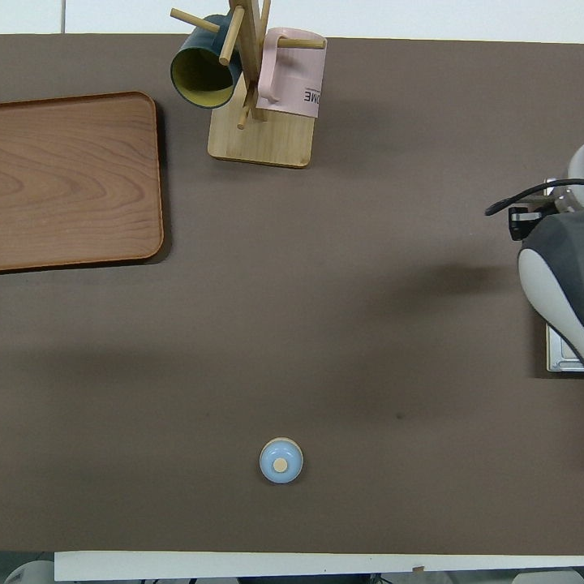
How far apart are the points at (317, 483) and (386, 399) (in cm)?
16.3
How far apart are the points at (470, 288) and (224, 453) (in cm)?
45.0
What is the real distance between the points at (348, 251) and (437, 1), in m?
0.430
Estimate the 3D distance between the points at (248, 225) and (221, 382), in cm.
24.5
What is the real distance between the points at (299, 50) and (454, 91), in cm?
32.4
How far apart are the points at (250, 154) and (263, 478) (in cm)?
49.3
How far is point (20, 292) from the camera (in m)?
0.845
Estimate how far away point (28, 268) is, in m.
0.846
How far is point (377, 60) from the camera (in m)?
0.885
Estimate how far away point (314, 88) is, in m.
0.699
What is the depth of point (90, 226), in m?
0.851
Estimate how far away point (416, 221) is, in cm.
86.4
